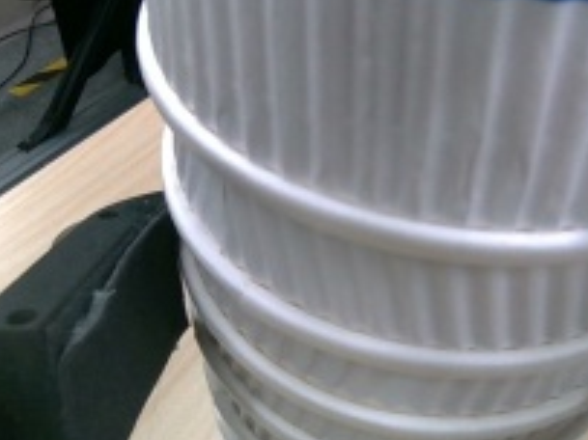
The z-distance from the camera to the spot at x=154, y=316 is 90 mm.
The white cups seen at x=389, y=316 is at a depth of 62 mm.
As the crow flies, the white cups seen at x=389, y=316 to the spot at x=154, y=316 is 40 mm.
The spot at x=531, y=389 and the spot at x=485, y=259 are 23 mm apart.
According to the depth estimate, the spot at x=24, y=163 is 1516 mm from the camera.
